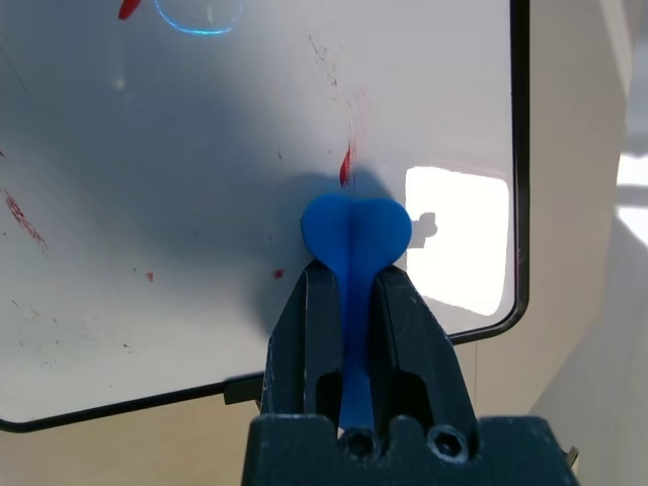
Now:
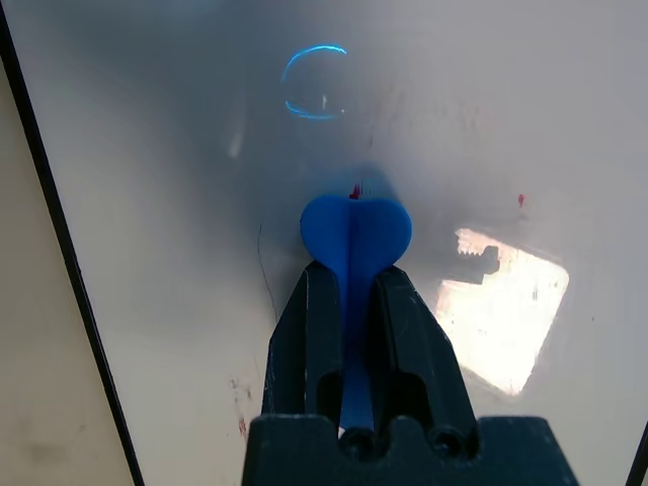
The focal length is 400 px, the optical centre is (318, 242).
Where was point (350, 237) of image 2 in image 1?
moved
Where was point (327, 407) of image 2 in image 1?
on the gripper
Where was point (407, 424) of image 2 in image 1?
on the gripper
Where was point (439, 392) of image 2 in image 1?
on the gripper
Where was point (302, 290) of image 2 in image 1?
on the gripper
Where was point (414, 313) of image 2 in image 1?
on the gripper
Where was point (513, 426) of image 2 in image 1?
on the gripper
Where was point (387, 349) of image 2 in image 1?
on the gripper
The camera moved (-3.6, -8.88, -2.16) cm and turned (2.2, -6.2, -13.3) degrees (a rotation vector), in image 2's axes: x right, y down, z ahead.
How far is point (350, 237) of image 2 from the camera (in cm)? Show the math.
In image 1: it moved, so can't triangulate
Depth ≈ 10.6 cm
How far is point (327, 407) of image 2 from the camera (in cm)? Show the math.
In image 1: it moves with the camera, so can't triangulate
Depth ≈ 7.6 cm
